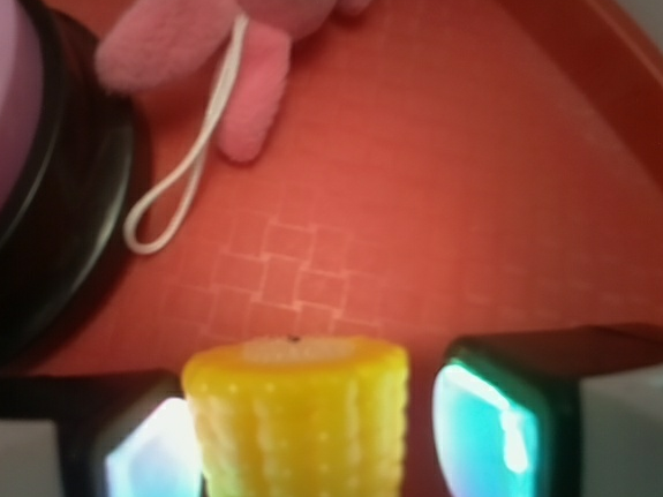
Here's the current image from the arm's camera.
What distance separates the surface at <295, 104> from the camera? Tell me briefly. Its depth is about 8.5 cm.
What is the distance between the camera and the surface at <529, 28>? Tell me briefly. Close to 9.9 cm.
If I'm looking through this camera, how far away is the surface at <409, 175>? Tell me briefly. Estimated at 8.4 cm.
